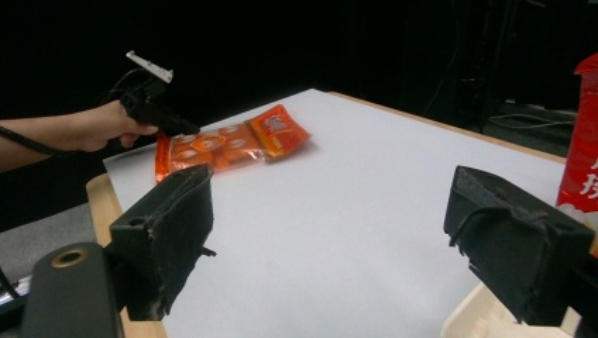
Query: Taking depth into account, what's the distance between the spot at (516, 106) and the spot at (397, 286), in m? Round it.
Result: 2.20m
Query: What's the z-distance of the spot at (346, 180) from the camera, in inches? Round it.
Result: 17in
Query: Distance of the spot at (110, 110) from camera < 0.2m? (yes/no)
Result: no
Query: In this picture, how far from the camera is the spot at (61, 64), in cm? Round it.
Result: 101cm
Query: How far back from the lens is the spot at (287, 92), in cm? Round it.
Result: 158cm
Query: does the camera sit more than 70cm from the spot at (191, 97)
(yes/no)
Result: yes
